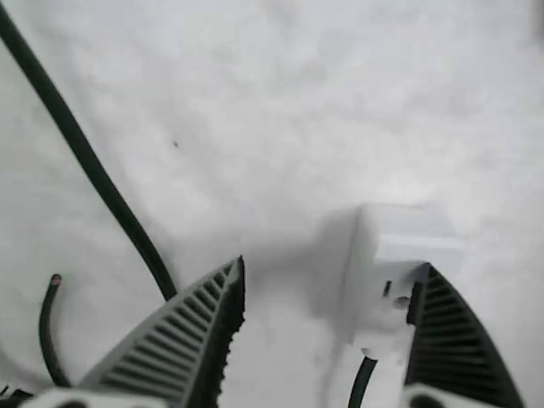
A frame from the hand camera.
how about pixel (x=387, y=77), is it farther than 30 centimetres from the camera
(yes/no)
No.
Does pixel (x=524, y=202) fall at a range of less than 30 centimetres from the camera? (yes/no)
Yes.
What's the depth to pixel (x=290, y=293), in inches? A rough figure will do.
About 6 inches.
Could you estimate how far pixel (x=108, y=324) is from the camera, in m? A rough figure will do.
0.16 metres.
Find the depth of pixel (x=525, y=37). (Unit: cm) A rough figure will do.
Roughly 12 centimetres from the viewpoint.
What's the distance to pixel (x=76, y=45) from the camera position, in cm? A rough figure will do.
Looks like 11 centimetres.
